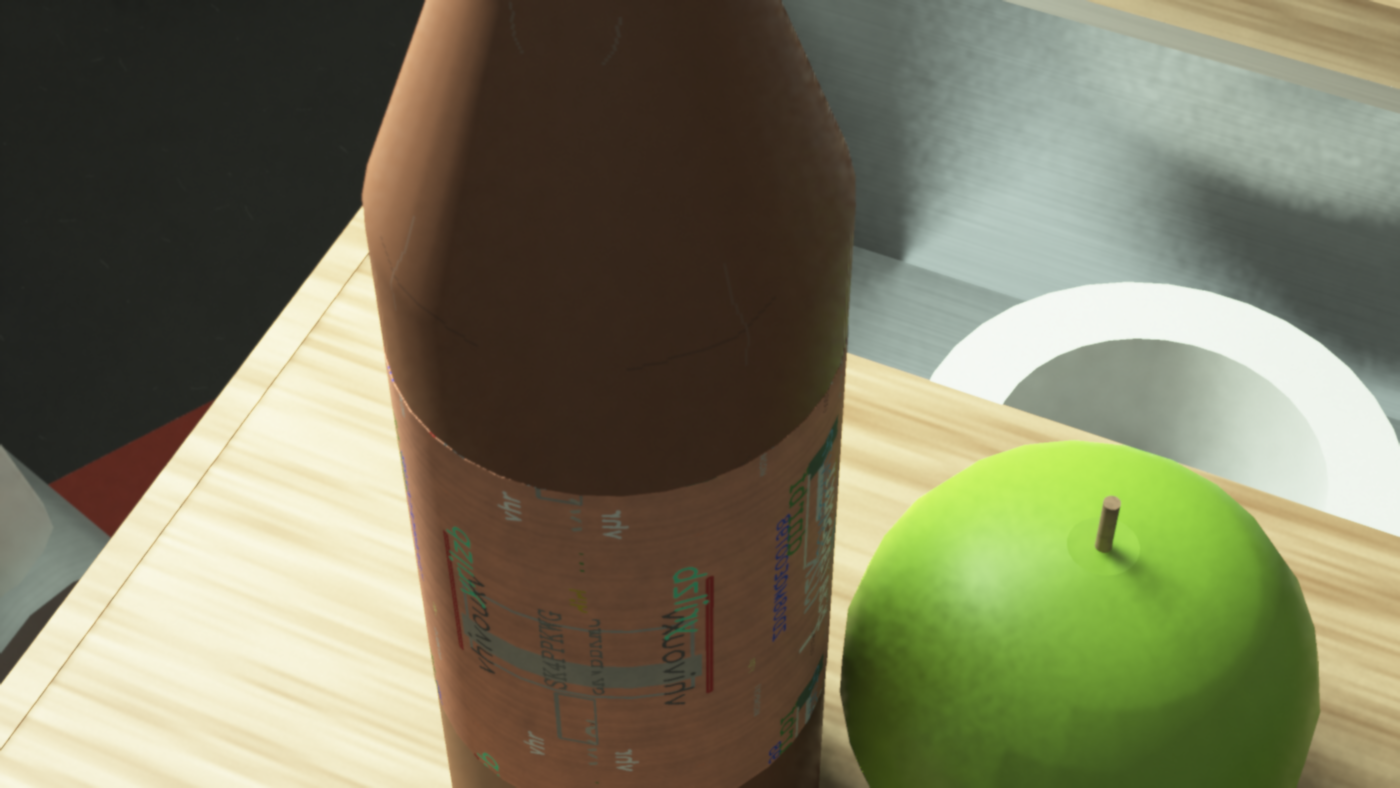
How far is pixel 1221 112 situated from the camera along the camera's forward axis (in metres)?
0.574

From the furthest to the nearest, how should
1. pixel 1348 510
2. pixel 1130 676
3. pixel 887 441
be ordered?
pixel 1348 510 > pixel 887 441 > pixel 1130 676

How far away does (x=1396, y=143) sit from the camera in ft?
1.832

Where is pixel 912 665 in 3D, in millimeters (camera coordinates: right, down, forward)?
(31, 39, 353)

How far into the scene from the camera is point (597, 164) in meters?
0.265

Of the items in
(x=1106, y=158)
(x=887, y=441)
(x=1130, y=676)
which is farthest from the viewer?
(x=1106, y=158)

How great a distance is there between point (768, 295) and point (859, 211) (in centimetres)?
37.3

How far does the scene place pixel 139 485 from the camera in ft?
3.710

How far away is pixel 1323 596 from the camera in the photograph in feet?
1.399

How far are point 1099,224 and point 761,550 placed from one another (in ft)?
1.054

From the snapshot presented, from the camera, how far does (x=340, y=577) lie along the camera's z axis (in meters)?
0.430

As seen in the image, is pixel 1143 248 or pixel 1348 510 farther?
pixel 1143 248

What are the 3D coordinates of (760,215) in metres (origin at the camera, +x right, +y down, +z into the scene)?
(0.007, -0.020, 0.276)

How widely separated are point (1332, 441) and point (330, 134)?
2.061 meters

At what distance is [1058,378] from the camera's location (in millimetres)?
579

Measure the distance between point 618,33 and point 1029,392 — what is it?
0.331m

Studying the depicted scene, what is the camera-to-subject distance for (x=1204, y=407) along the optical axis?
58.8 cm

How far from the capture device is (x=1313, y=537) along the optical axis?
0.435m

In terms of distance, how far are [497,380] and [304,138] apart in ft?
7.510

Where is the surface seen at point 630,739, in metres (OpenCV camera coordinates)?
(-0.010, 0.048, 0.338)

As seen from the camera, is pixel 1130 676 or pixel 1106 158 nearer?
pixel 1130 676

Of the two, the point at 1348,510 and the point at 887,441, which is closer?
the point at 887,441

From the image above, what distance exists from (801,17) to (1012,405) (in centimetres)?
11.4
